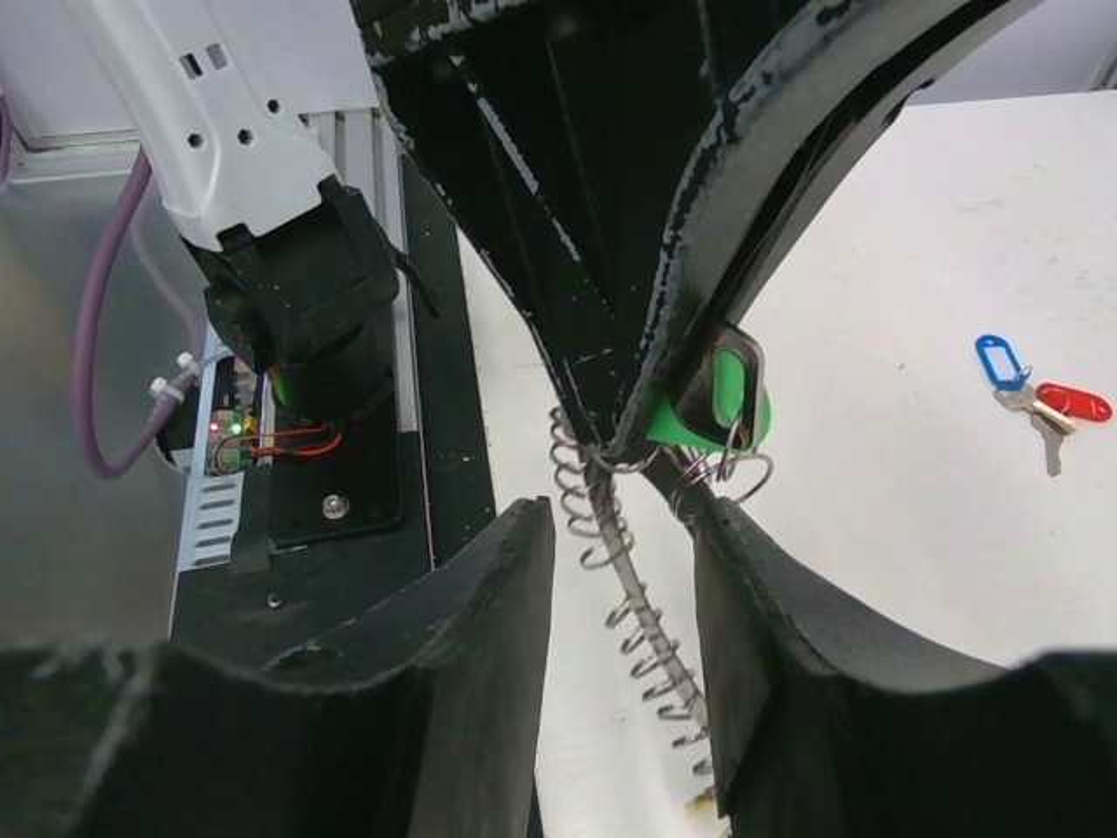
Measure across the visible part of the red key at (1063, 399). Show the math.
Real size ≈ 5.2 cm
Edges: (1035, 392), (1113, 413)
Size in the image = √((1113 - 1035)² + (413 - 392)²) = 81 px
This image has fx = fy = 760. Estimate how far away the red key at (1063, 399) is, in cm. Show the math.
Depth = focal length × real size / size in the image = 760 × 5.2 / 81 = 48.8 cm
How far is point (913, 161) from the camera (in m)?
0.633
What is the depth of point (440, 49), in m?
0.105
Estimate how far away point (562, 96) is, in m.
0.108
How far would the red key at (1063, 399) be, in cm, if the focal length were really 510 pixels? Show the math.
Depth = focal length × real size / size in the image = 510 × 5.2 / 81 = 32.7 cm
